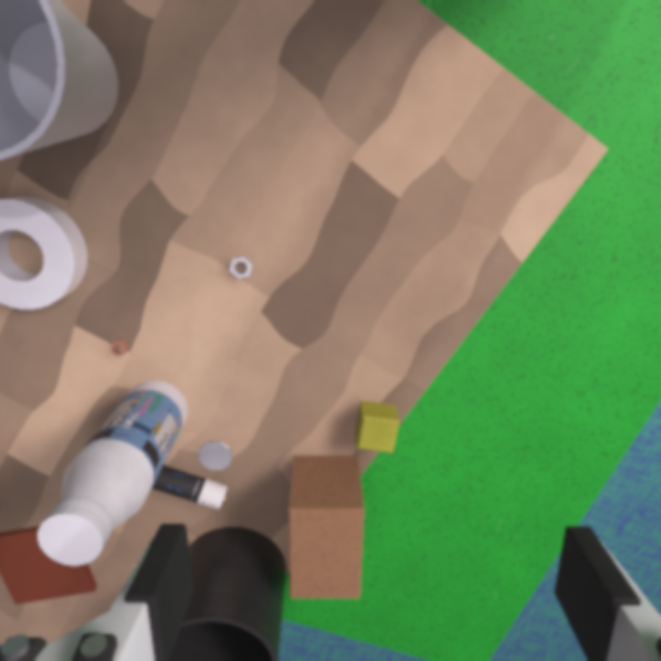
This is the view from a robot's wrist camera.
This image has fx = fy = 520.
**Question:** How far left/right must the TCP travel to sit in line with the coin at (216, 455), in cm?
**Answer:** left 10.2 centimeters

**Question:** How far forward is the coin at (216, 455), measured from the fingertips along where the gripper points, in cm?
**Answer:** 22.4 centimeters

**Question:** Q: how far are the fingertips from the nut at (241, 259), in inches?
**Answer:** 9.2 inches

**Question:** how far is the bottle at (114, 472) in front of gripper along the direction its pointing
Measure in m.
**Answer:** 0.122 meters

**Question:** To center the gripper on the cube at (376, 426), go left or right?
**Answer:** right

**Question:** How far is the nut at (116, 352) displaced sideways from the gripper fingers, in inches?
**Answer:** left 6.4 inches

